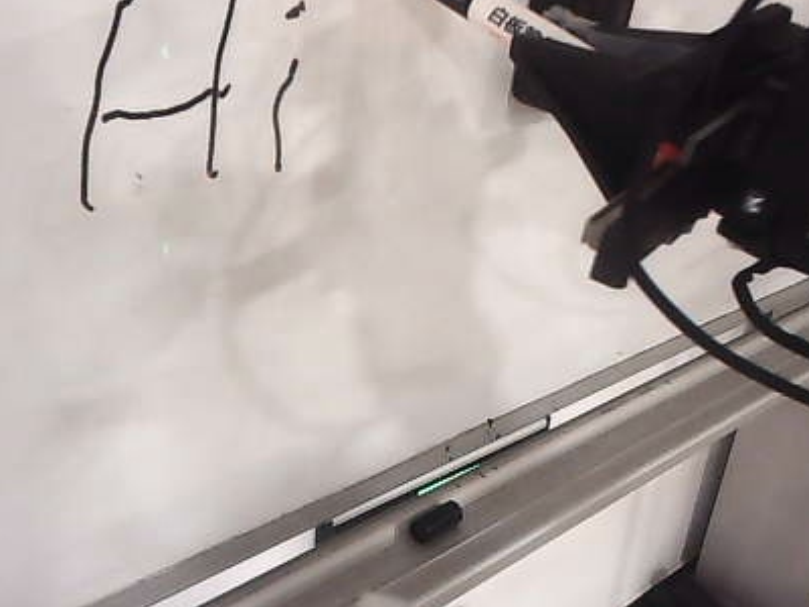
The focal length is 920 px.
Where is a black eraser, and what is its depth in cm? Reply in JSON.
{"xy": [437, 518], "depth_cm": 55.3}
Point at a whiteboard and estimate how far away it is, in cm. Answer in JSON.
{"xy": [41, 397], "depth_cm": 36.2}
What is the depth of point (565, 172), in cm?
52.8
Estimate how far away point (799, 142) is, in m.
0.27
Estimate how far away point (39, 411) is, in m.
0.36
